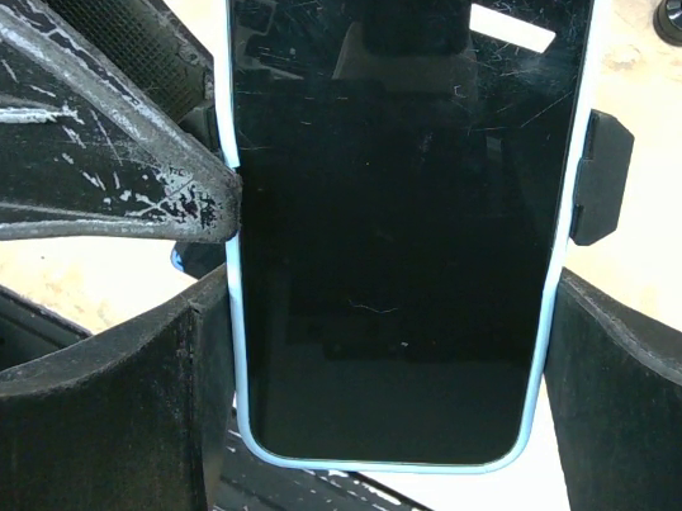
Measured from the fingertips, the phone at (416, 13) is 7.1 cm away.
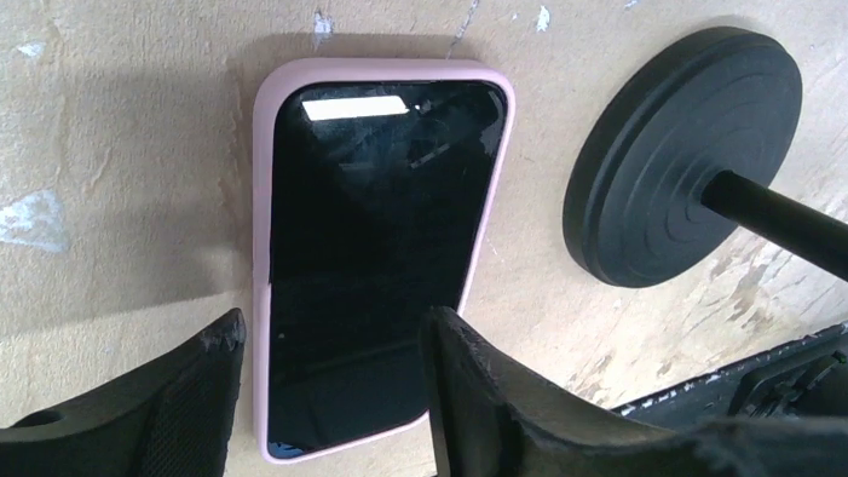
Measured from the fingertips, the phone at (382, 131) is 5.3 cm away.
